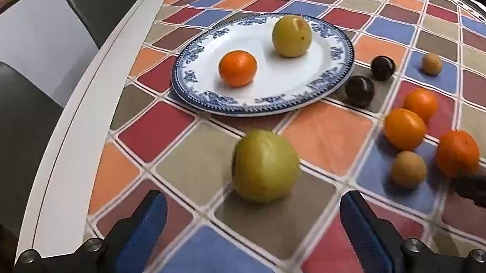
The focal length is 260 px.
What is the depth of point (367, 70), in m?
0.264
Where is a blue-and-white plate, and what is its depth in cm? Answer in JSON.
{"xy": [285, 83], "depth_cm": 26.4}
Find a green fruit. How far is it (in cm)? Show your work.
Position in the image: (266, 162)
Endpoints: (258, 202), (272, 132)
Size in pixels = √((272 − 258)² + (202 − 132)²) = 71 px
Actual size ≈ 4.6 cm
Depth = focal length × actual size ÷ size in pixels = 260 × 4.6 ÷ 71 = 16.8 cm
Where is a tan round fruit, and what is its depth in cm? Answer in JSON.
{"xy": [407, 172], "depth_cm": 15.5}
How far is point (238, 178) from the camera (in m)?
0.158
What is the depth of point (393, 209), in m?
0.158
